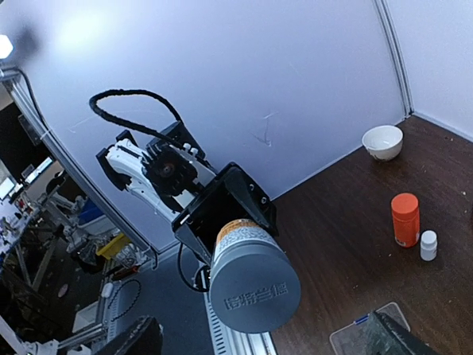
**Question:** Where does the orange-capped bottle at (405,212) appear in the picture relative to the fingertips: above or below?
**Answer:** Above

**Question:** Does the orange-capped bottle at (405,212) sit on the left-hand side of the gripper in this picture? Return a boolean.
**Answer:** False

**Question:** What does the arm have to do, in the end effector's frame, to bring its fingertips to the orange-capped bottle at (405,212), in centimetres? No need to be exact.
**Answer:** 26 right, then 12 down, then 31 forward

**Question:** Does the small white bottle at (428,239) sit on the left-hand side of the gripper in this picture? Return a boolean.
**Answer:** False

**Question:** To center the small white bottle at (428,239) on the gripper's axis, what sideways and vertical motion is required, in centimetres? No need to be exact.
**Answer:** 30 right, then 16 down

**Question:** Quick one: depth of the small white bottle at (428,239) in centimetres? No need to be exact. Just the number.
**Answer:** 41

